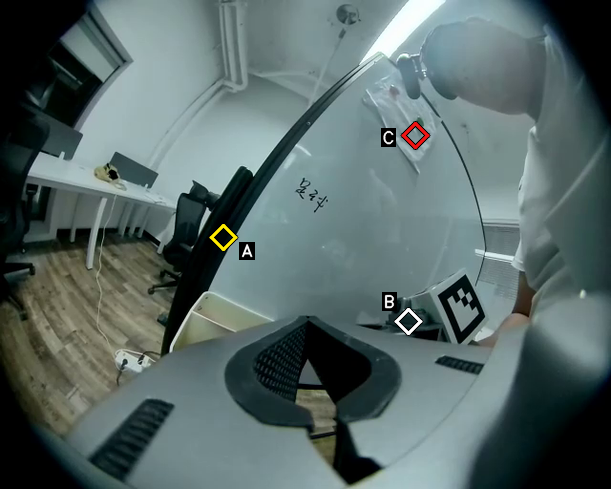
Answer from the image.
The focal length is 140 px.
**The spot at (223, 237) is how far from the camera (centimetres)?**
17.0 cm

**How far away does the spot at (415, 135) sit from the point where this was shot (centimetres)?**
24.2 cm

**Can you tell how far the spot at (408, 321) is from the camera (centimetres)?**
12.3 cm

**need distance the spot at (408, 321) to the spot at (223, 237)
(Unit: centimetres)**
23.6 cm

